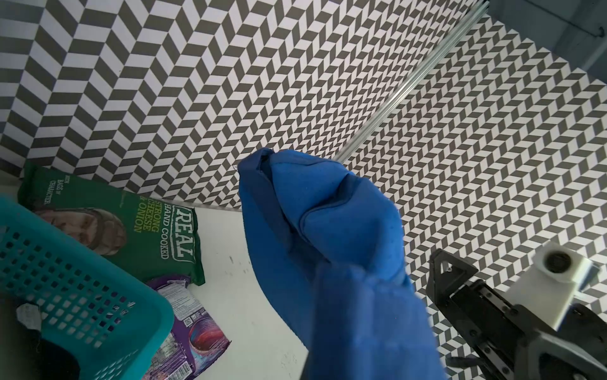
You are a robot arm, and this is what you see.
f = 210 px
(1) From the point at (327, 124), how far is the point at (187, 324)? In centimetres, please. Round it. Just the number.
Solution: 58
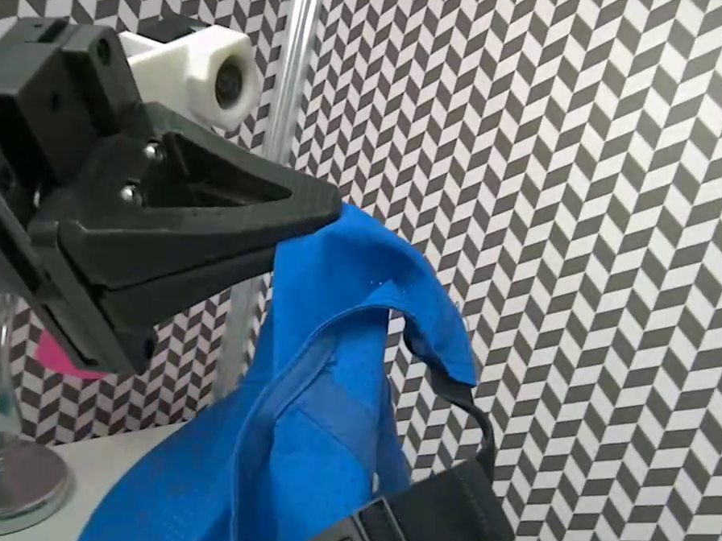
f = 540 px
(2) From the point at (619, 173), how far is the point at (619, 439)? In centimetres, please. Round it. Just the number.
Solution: 24
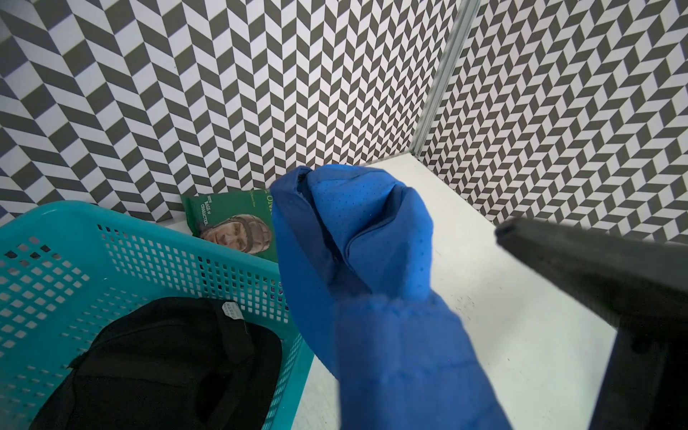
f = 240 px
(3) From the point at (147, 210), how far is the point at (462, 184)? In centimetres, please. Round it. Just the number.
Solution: 76
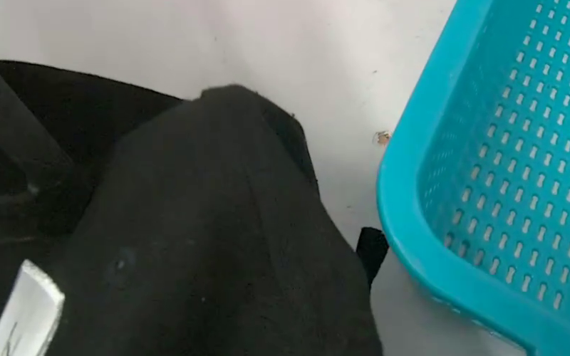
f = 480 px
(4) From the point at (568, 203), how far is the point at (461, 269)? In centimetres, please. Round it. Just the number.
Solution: 16
